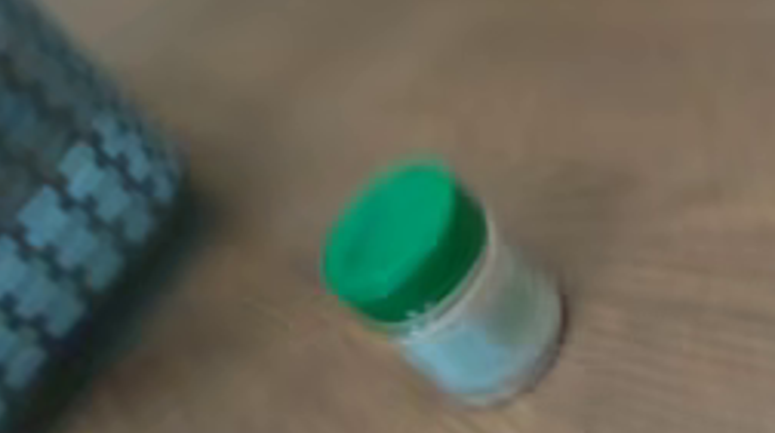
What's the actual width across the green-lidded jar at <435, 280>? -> Looks like 56 millimeters.
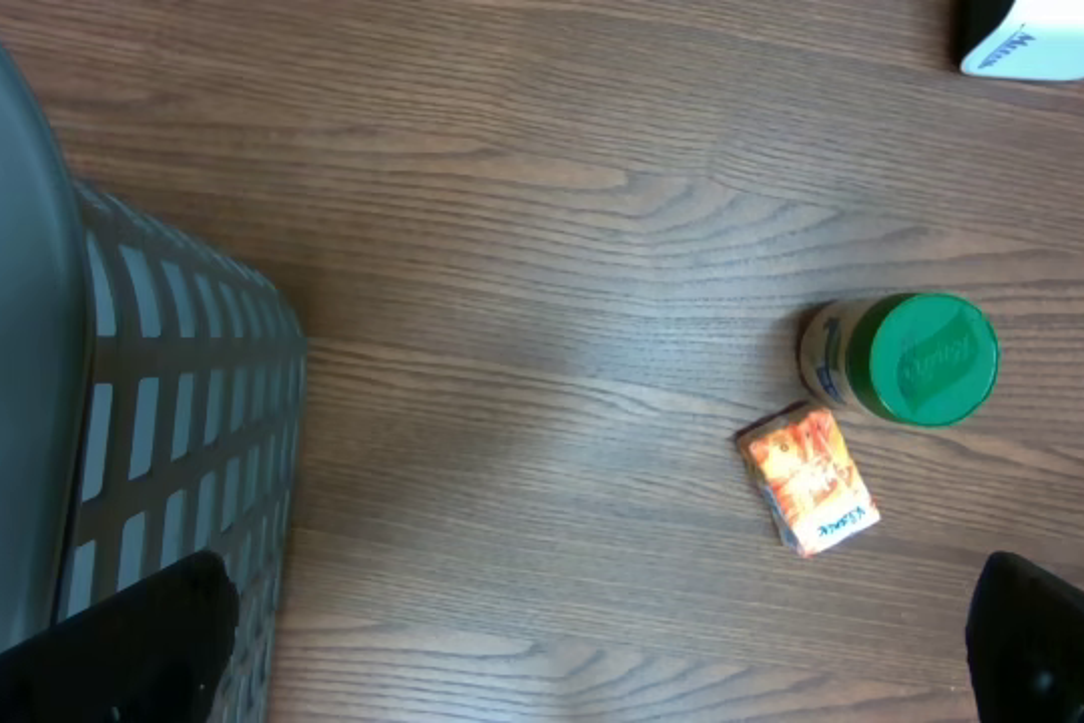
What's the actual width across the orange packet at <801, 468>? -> Looks like 52 millimeters.
